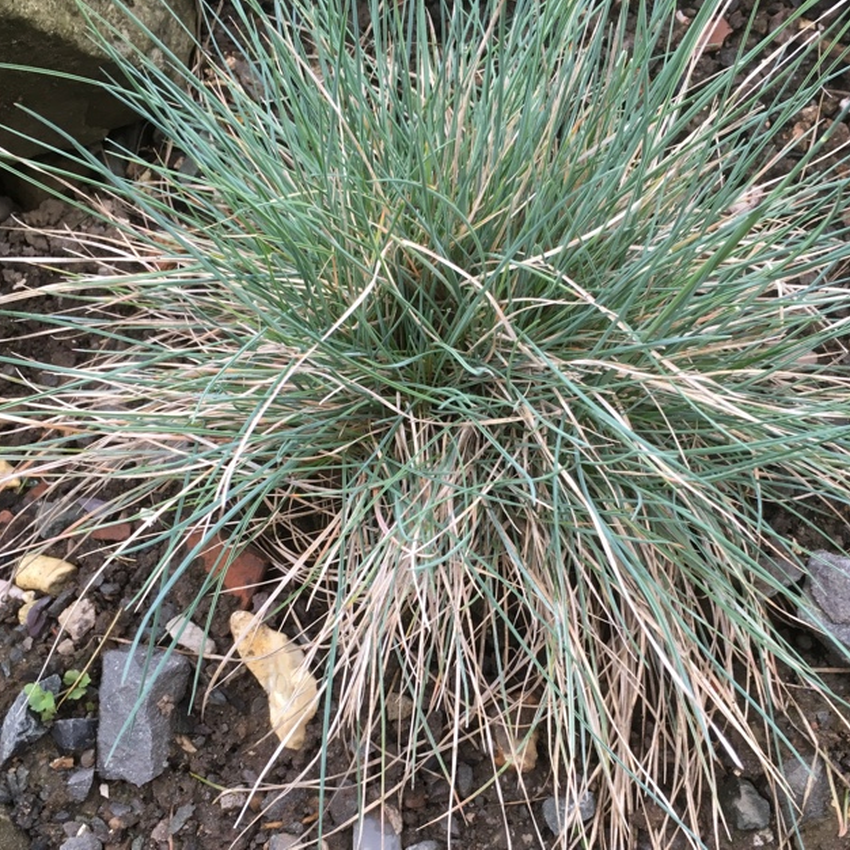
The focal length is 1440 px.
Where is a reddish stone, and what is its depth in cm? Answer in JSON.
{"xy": [235, 570], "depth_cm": 59.0}
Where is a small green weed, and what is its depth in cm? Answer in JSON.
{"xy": [59, 698], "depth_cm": 57.2}
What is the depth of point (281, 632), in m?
0.584
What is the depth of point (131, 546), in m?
0.597
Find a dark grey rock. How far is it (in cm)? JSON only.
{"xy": [137, 712], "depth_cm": 55.8}
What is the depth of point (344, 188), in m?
0.542
